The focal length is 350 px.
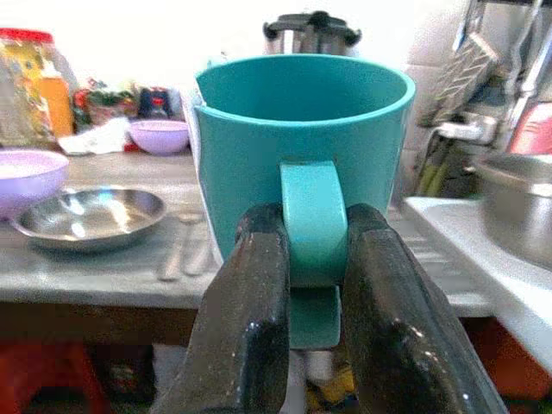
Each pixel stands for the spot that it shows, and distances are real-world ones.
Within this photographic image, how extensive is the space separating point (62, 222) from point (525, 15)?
0.80m

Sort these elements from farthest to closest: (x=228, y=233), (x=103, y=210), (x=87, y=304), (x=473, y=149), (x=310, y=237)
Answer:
(x=473, y=149) > (x=103, y=210) > (x=87, y=304) > (x=228, y=233) > (x=310, y=237)

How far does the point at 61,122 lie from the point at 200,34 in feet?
1.30

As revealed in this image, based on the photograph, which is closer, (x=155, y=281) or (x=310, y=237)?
(x=310, y=237)

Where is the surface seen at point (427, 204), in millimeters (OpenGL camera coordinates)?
(267, -4, -621)

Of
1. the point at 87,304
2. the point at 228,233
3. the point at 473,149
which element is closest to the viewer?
the point at 228,233

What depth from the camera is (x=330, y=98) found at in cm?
15.3

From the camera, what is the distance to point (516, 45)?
0.62 metres

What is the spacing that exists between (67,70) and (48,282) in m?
0.79

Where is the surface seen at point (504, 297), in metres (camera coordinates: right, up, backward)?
(0.242, -0.101, -0.372)

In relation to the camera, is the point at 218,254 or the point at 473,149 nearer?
the point at 218,254

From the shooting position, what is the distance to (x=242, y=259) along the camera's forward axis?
69mm

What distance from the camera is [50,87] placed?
2.426 feet

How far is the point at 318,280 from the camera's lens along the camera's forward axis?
8.2cm

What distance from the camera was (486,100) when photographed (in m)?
0.76

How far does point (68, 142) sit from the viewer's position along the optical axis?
0.77 m

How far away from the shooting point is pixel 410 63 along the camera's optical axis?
0.94 m

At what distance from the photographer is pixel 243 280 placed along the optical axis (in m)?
0.06

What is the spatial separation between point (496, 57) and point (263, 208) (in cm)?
84.6

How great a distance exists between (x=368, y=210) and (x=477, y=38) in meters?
0.87

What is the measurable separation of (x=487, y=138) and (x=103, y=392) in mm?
1124

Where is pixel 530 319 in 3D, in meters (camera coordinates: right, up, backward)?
(0.243, -0.112, -0.336)

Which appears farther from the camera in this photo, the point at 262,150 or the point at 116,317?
the point at 116,317
